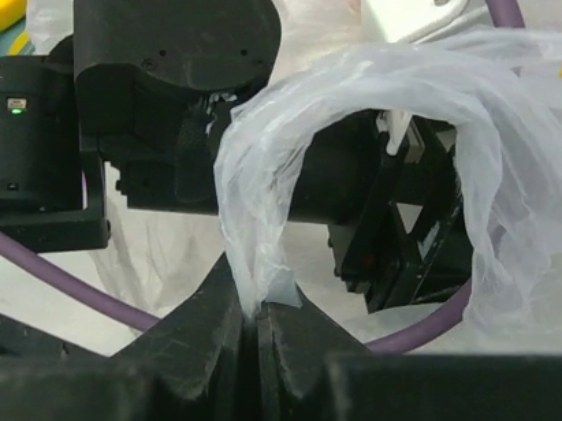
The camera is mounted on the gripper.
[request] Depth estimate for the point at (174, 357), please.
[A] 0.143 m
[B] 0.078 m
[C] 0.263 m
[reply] B
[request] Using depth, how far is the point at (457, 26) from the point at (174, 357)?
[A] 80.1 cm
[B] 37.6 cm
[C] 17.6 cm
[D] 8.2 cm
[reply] C
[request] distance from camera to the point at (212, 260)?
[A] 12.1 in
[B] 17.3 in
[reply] B
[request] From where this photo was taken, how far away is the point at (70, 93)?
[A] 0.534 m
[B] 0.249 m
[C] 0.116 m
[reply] B
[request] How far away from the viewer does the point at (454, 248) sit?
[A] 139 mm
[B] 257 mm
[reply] B
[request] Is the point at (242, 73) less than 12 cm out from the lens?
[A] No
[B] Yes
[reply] A
